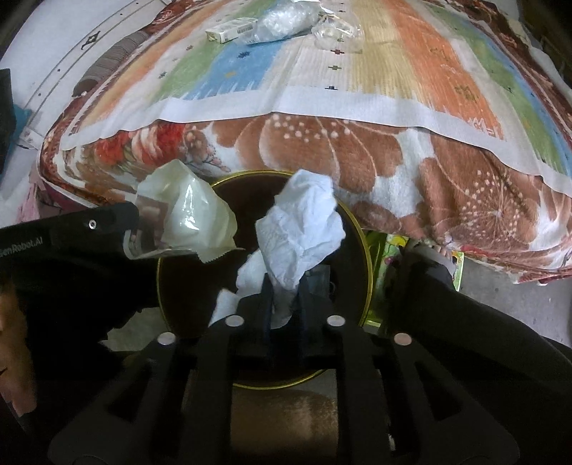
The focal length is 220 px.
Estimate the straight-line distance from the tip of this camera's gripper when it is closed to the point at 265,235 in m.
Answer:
0.04

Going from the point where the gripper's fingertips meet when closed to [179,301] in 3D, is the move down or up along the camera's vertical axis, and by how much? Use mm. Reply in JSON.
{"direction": "down", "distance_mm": 59}

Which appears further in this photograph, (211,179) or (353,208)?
(211,179)

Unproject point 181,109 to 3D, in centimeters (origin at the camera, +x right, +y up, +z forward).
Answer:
(-13.5, 15.6, 23.9)

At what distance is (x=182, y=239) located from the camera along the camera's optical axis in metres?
0.12

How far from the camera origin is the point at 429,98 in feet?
0.59

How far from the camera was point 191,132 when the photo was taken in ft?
0.76

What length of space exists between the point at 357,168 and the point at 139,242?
197 mm

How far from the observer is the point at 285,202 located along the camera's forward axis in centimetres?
11.3

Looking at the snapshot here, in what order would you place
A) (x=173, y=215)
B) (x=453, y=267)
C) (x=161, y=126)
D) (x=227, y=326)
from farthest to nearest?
(x=453, y=267)
(x=161, y=126)
(x=173, y=215)
(x=227, y=326)

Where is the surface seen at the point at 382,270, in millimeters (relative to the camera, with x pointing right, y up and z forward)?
(211, -94, 428)

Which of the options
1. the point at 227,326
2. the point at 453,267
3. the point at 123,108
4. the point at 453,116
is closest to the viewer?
the point at 227,326

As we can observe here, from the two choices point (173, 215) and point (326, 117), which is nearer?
point (173, 215)

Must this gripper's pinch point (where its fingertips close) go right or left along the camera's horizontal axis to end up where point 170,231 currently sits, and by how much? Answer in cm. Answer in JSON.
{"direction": "left", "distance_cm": 6.8}

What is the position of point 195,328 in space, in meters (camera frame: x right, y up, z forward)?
(-0.113, -0.130, 0.244)

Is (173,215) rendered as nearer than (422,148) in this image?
Yes

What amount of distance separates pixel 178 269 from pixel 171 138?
0.561 feet

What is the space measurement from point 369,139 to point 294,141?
7.3cm

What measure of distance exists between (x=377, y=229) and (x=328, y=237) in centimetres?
18.6

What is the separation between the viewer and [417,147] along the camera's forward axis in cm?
17.3

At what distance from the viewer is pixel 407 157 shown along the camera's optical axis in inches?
7.06

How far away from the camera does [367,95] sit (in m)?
0.19

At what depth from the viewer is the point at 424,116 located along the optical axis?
169mm

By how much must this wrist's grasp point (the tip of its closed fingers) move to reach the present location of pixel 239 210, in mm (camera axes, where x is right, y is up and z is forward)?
(-63, 59, 176)

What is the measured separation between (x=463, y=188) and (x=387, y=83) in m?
0.14

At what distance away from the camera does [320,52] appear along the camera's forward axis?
0.24m

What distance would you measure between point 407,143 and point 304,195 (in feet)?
0.47
